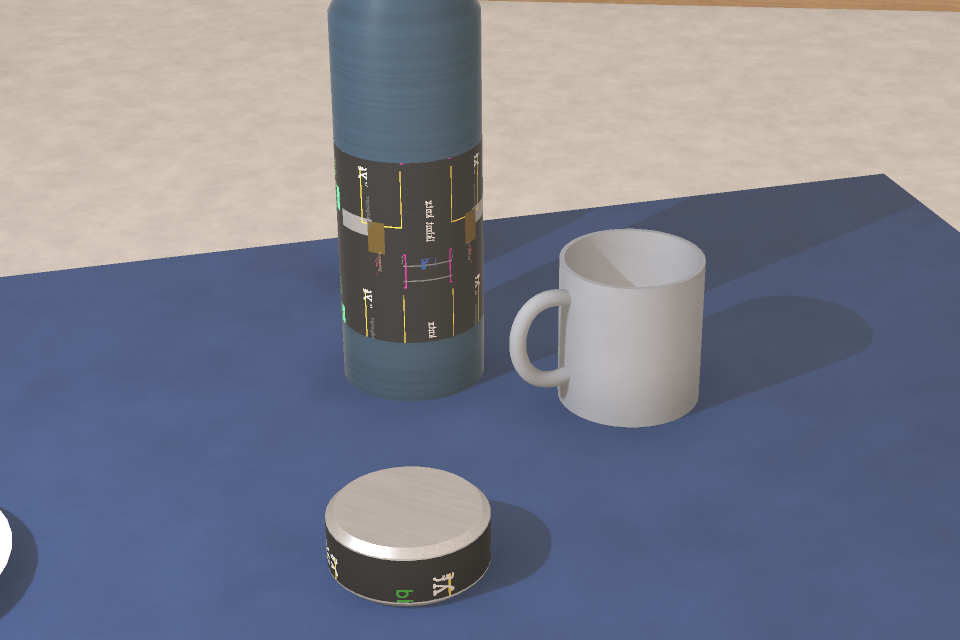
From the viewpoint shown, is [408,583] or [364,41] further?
[364,41]

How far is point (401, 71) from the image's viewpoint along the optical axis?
98.0 cm

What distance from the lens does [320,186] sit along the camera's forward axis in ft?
10.13

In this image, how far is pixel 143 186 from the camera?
3093mm

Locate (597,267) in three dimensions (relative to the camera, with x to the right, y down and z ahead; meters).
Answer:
(0.072, -0.032, 1.083)

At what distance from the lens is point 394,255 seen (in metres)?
1.03

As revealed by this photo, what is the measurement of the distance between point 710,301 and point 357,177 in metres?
0.29

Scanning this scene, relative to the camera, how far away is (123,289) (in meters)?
1.22

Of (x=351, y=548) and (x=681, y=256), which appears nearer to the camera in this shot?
(x=351, y=548)

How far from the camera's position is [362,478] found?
0.93 meters

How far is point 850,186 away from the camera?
1.37 metres

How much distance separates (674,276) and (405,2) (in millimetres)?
243

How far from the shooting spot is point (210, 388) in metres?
1.09

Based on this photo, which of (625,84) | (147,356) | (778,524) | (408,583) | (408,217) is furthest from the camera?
(625,84)

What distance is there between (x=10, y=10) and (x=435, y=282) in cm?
327.0

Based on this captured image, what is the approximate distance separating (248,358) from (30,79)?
8.729 ft

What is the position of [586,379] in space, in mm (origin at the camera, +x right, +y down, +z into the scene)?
(63, 35, 1040)
